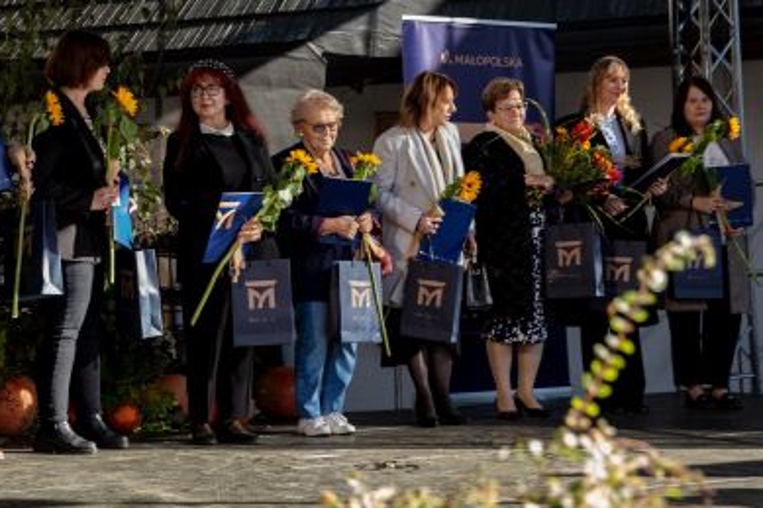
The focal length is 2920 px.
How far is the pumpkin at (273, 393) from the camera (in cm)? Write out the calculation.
Endpoints: (276, 366), (276, 421)
Actual size ~ 29.3 cm
Size in pixels = 421 - 366 = 55 px
Depth = focal length * actual size / size in pixels = 2920 * 29.3 / 55 = 1555.6 cm
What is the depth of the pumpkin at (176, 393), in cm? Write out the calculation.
Endpoints: (179, 373), (180, 408)
Actual size ~ 17.5 cm
Size in pixels = sqrt((180 - 179)**2 + (408 - 373)**2) = 35 px
Depth = focal length * actual size / size in pixels = 2920 * 17.5 / 35 = 1460.0 cm
